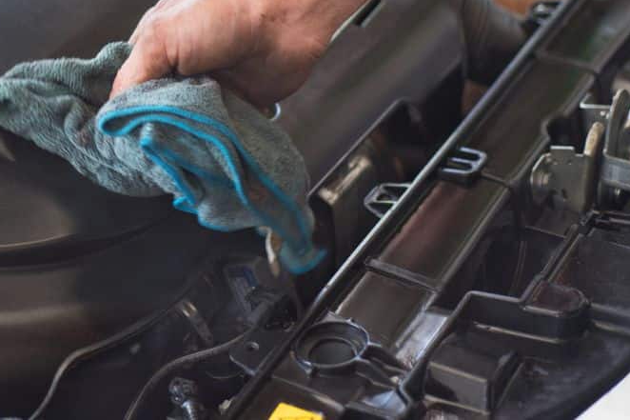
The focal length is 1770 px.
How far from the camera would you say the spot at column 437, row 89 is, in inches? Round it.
Somewhere near 49 inches.
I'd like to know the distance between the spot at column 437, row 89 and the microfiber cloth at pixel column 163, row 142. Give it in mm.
roughly 336 millimetres
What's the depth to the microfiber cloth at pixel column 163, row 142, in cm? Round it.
Roughly 98 centimetres.
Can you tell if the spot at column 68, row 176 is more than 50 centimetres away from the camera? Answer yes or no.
yes
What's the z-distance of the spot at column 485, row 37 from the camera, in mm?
1307 millimetres from the camera.
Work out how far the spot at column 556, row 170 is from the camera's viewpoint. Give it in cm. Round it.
Approximately 110 centimetres.
